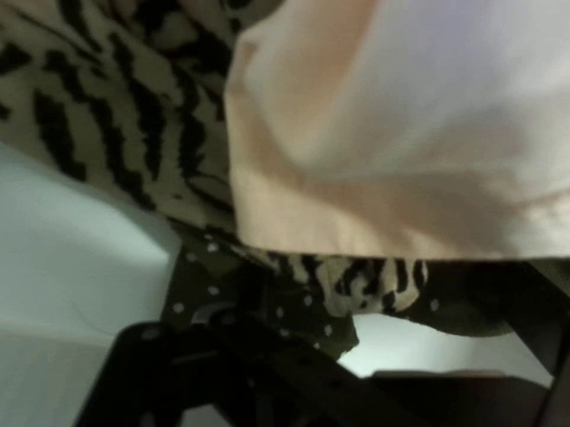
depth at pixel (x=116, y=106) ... 103 mm
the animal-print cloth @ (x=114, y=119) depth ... 104 mm
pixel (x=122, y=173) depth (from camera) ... 109 mm
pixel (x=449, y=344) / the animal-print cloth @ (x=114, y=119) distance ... 177 mm
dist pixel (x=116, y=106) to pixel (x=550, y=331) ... 135 mm
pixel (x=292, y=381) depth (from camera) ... 85 mm
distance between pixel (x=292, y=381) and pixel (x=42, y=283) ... 118 mm
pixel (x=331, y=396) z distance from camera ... 80 mm
